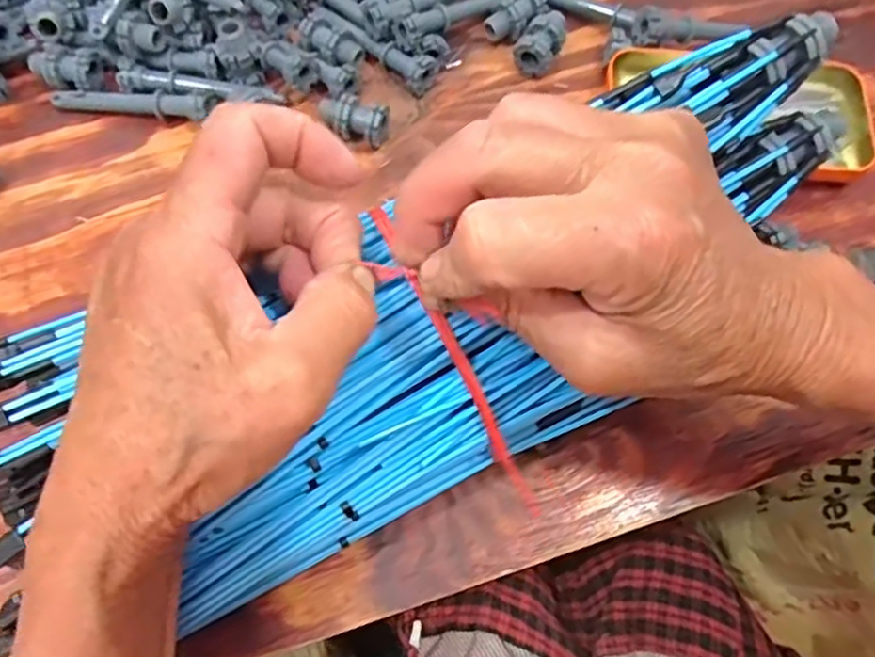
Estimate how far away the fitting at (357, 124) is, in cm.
39.0
